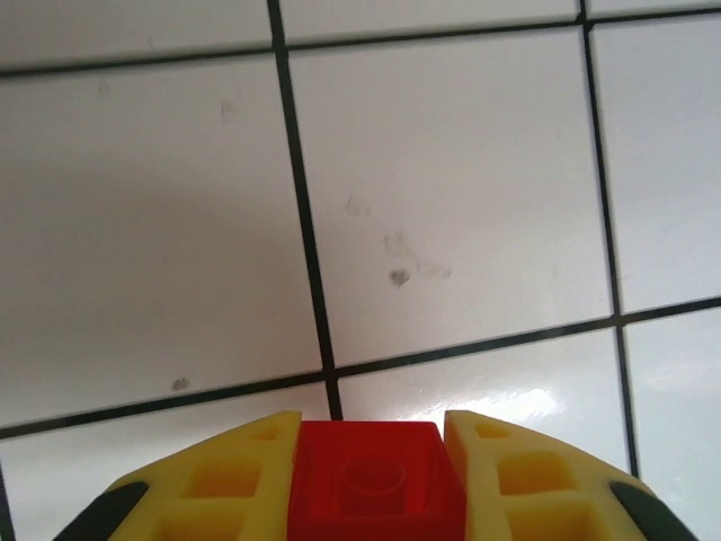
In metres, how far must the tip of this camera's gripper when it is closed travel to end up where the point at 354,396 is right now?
0.047

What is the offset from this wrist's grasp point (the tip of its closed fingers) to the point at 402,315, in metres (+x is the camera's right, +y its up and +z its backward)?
(0.013, 0.021, -0.048)

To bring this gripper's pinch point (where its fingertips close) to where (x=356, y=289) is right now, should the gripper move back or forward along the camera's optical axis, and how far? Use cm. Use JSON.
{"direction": "forward", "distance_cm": 4.6}

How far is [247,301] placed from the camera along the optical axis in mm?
135

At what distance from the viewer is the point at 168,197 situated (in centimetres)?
13.1

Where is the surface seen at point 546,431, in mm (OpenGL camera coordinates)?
(64, -54, -150)

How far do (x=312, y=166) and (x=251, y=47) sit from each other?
39 mm

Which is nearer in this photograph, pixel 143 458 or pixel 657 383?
pixel 143 458

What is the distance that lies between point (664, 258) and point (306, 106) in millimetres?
131

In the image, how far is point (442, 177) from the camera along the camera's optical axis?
0.464 feet

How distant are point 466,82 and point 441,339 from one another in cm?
8.2

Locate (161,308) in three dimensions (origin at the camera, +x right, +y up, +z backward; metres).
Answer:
(-0.058, -0.010, -0.132)

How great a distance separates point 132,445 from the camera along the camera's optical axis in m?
0.132

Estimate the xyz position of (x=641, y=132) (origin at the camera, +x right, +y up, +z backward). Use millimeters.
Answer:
(96, 48, -150)

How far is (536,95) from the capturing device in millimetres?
144

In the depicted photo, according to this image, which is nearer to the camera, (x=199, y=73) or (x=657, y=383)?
(x=199, y=73)

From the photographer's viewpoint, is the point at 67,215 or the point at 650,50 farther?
the point at 650,50

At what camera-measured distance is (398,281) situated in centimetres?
14.1

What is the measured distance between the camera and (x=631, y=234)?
0.495ft

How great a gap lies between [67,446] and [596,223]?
7.10 inches

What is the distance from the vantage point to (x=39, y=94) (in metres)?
0.125

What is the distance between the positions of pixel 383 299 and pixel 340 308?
0.045 feet

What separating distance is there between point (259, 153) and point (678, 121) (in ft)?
0.465

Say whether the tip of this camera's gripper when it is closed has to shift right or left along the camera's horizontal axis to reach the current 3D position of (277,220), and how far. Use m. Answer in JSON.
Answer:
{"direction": "left", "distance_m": 0.026}

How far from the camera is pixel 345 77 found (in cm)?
13.6
